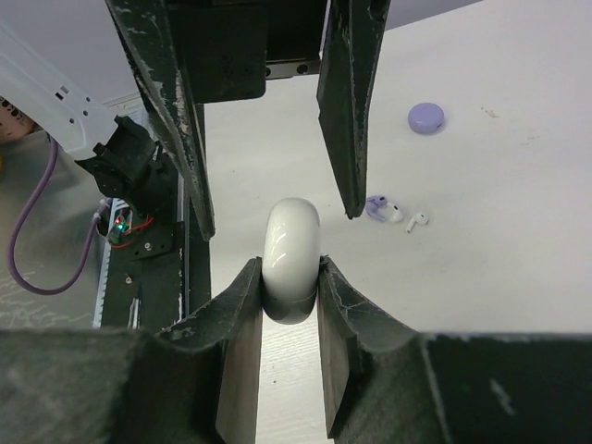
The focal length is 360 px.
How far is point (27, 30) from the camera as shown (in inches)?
24.06

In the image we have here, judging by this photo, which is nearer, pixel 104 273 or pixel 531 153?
pixel 531 153

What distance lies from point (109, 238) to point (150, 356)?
0.559 meters

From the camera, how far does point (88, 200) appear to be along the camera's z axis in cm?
60.6

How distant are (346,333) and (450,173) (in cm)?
45.1

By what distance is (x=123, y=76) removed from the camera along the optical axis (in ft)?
2.332

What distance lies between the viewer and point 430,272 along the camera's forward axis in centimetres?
41.0

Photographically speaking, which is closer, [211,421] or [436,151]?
[211,421]

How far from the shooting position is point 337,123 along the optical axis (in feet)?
0.512

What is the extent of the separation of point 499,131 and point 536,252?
183 millimetres

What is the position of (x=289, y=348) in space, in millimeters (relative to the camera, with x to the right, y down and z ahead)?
(-6, 140, 403)

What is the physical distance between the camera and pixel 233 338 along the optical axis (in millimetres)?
71

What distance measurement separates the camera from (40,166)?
689 millimetres

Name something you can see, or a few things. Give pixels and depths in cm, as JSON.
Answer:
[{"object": "white rounded charging case", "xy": [293, 232], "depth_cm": 12.3}, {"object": "white earbud", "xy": [416, 221], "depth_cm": 44.6}, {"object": "lilac earbud", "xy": [374, 210], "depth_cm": 46.7}]

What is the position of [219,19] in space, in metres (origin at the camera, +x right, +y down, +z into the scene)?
(-0.031, -0.084, 0.147)

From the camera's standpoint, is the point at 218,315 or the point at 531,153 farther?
the point at 531,153

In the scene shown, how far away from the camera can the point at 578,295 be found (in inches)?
14.30

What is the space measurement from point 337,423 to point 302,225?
0.063 metres
